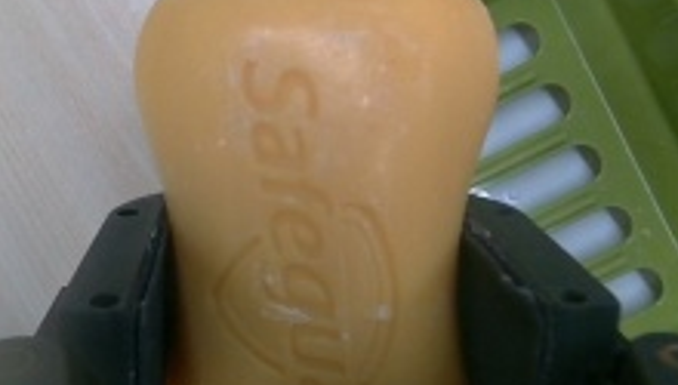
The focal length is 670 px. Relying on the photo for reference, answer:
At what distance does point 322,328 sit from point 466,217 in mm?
27

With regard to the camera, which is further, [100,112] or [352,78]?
[100,112]

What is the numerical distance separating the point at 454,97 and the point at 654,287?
0.122 m

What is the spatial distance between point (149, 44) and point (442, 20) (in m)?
0.036

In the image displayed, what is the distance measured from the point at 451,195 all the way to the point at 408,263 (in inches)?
0.41

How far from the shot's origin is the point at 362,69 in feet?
0.254

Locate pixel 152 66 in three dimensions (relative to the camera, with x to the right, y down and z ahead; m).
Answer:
(-0.024, -0.016, 0.083)

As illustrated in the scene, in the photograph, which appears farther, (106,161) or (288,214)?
(106,161)

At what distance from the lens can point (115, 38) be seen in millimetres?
180

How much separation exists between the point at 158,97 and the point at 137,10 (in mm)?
111

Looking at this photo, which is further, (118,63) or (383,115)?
(118,63)

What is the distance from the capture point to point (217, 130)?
7.9 cm

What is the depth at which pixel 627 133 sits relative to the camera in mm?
175

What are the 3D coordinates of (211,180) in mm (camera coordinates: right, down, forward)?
(-16, -1, 80)

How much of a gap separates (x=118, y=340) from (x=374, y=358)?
31 mm

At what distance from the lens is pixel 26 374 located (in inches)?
2.47

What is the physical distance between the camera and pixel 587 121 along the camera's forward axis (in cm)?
17.7

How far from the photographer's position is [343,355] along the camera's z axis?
0.268 feet

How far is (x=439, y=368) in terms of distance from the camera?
8.6cm

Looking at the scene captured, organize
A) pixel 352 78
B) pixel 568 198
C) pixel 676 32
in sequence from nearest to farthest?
pixel 352 78 → pixel 676 32 → pixel 568 198

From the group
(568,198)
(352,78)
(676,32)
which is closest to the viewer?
(352,78)

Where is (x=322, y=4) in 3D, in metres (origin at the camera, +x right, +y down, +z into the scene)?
(-0.002, -0.022, 0.078)

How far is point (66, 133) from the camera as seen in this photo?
17.9 centimetres
